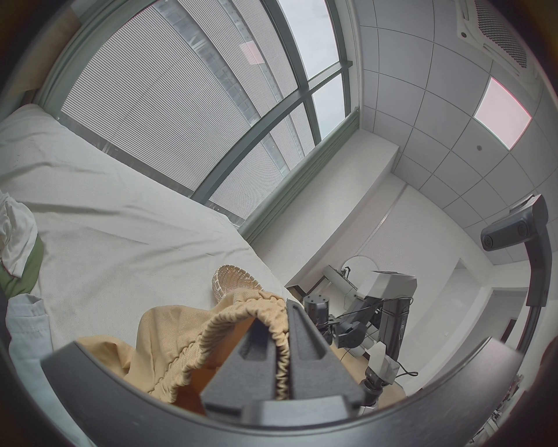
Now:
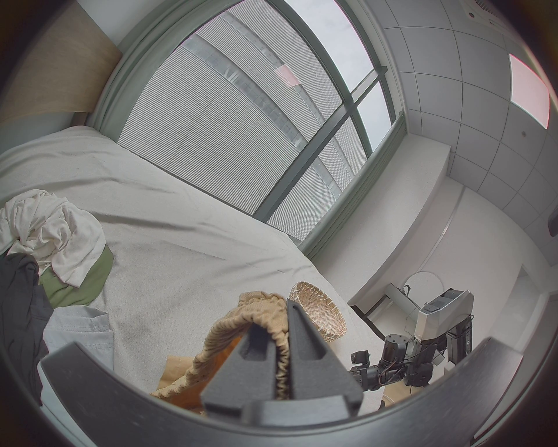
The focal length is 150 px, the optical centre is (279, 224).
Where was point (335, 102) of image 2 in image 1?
[292, 86]
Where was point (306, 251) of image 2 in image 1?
[247, 232]
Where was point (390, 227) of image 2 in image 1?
[330, 214]
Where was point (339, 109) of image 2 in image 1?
[294, 94]
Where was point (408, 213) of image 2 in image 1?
[348, 202]
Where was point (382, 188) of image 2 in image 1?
[326, 176]
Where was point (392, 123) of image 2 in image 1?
[346, 116]
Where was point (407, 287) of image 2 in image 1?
[347, 269]
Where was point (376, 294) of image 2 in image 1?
[315, 275]
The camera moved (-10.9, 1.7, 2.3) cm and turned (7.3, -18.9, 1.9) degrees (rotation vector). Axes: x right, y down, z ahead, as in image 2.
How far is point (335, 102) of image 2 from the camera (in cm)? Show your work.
Same point in image 1: (292, 86)
Lens distortion: too large to triangulate
Depth ≈ 129.0 cm
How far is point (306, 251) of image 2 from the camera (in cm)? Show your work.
Same point in image 1: (247, 232)
Lens distortion: small
Corrected for the turn = (247, 232) rotated by (-7.3, 18.9, -1.9) degrees = (298, 252)
Disparity in x = 298 − 306 = -8 px, too small to triangulate
Depth ≈ 192.0 cm
